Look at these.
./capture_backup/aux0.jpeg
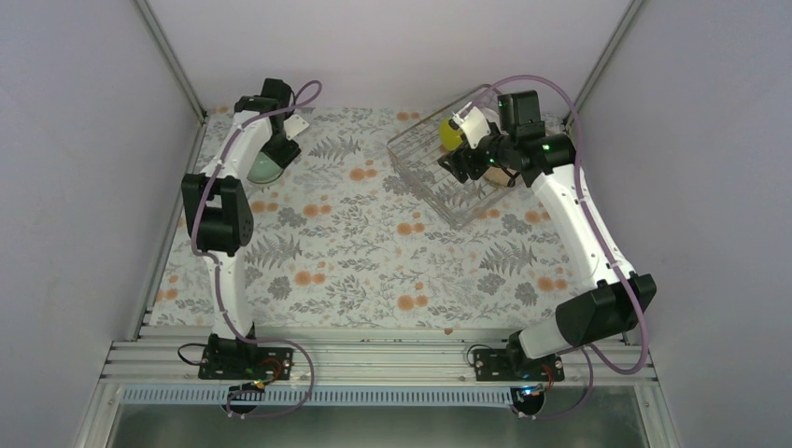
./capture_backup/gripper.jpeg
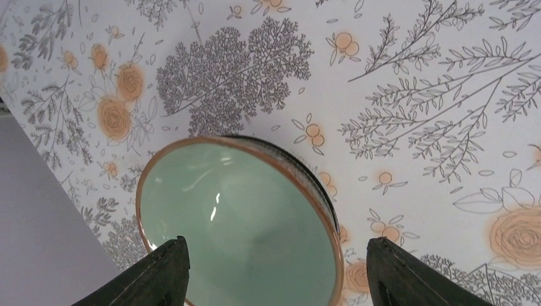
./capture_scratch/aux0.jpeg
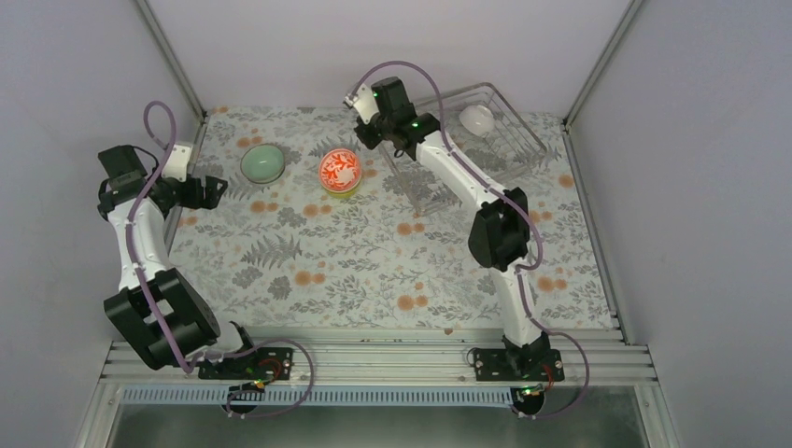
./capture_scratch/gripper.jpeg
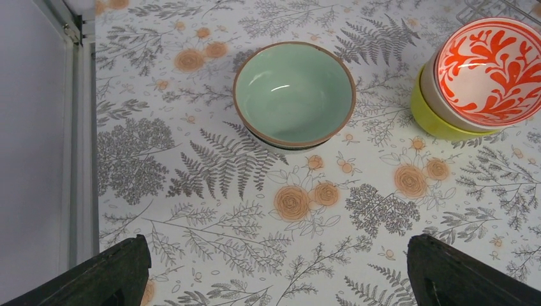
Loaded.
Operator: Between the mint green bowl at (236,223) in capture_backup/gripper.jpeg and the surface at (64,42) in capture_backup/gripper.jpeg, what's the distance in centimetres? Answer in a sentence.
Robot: The distance from the mint green bowl at (236,223) in capture_backup/gripper.jpeg to the surface at (64,42) in capture_backup/gripper.jpeg is 23.3 centimetres.
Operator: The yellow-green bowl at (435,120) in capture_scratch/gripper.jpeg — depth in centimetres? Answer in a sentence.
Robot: The picture puts the yellow-green bowl at (435,120) in capture_scratch/gripper.jpeg at a depth of 31.2 centimetres.
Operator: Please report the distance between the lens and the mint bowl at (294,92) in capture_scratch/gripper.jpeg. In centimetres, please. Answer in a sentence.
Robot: The mint bowl at (294,92) in capture_scratch/gripper.jpeg is at a depth of 31.4 centimetres.
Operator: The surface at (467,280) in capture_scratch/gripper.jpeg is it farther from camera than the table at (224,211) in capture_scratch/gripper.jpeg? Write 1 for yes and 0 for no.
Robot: 0
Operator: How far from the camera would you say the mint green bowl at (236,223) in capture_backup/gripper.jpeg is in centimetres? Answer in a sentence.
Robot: The mint green bowl at (236,223) in capture_backup/gripper.jpeg sits 18.9 centimetres from the camera.
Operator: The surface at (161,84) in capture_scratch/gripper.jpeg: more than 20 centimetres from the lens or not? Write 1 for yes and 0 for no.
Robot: 1
